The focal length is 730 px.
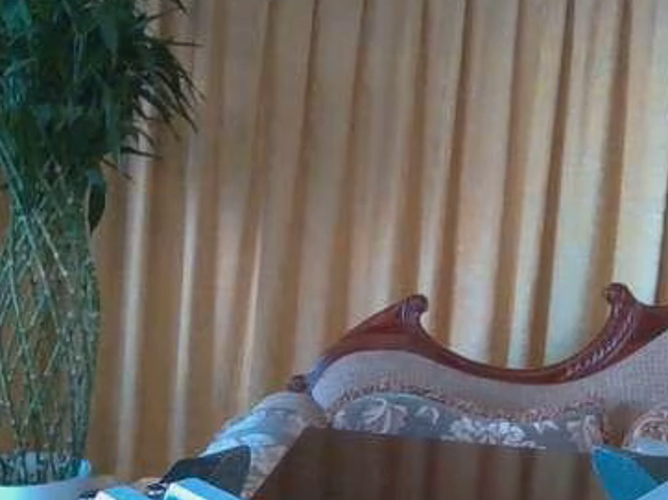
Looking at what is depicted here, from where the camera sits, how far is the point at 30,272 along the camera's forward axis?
2.040 meters

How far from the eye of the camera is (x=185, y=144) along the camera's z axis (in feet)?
8.805

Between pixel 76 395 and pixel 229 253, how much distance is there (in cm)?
78.2

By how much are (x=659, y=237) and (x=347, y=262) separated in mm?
1079

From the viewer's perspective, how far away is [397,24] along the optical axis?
2.583 meters

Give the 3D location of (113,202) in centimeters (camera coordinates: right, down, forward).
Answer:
(-78.9, -17.0, 269.3)

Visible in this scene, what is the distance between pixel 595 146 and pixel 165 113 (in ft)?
4.695

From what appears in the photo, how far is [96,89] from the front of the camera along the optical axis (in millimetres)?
1977

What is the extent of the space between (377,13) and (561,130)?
2.502 ft

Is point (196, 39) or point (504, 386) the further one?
point (196, 39)

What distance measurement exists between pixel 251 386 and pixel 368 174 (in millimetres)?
876

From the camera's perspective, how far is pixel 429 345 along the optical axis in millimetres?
2027

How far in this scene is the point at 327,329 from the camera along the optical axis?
2.625 meters

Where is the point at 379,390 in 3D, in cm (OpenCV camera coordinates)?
(11.5, 35.5, 182.4)

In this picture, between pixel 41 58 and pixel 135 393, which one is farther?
pixel 135 393

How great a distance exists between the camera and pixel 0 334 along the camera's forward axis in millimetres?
2039

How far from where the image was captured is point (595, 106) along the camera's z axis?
2484 mm

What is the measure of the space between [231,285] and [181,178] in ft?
1.392

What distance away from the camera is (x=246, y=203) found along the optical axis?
2.658 m

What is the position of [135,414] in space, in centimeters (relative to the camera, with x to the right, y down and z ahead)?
(-72.0, 60.1, 267.8)

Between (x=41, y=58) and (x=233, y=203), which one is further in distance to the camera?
(x=233, y=203)
